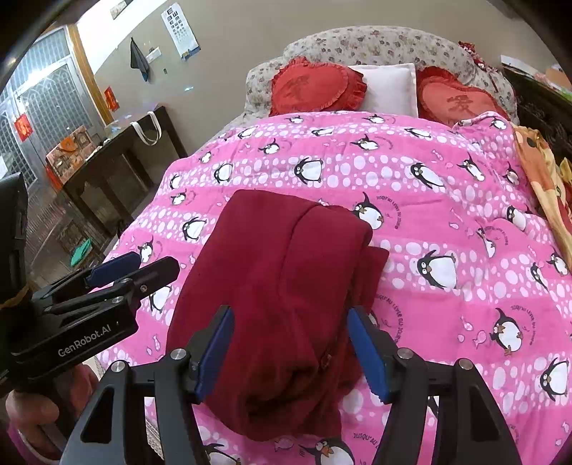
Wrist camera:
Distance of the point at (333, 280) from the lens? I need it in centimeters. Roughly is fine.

16

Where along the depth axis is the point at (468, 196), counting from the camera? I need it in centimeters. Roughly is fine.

24

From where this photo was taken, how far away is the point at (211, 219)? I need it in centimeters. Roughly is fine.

37

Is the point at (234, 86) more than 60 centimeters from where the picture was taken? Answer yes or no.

Yes

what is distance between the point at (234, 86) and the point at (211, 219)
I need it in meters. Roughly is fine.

1.30

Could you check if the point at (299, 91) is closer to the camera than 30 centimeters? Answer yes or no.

No

